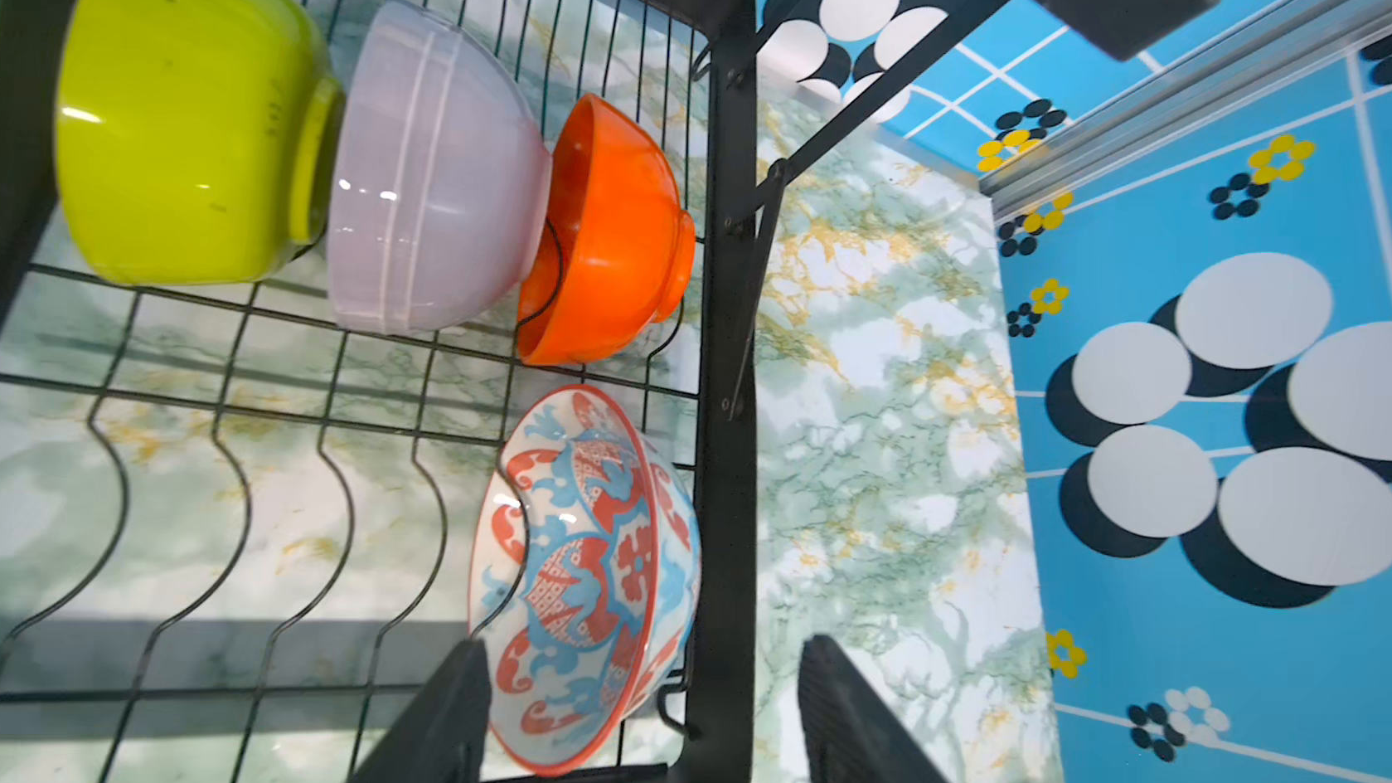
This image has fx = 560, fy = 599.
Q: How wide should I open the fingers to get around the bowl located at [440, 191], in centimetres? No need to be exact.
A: 7
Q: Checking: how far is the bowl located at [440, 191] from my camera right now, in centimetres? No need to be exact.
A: 18
